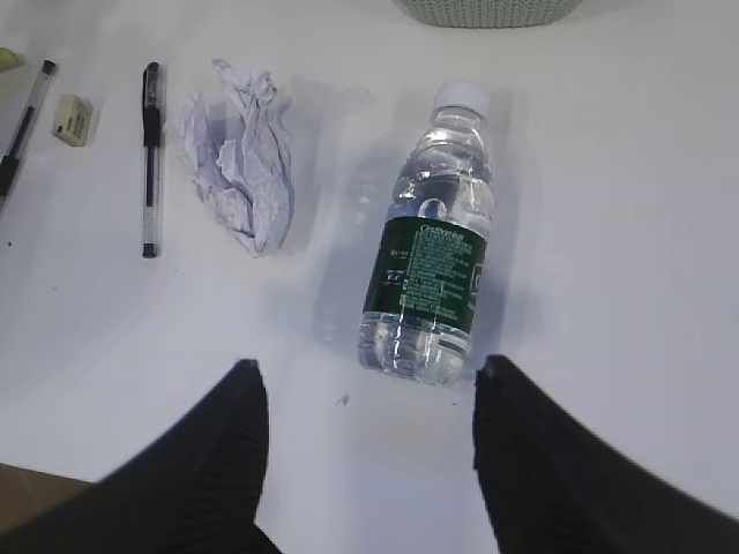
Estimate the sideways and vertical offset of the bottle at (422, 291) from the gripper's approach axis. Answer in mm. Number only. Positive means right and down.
[31, 64]
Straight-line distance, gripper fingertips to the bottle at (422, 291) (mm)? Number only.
172
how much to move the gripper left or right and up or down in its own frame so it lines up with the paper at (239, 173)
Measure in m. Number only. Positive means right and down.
[-0.074, 0.026]
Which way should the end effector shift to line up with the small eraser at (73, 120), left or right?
left
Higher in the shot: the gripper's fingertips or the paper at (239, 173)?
the paper at (239, 173)
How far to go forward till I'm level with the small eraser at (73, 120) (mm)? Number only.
323
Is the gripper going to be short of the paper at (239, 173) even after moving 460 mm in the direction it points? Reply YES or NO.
NO
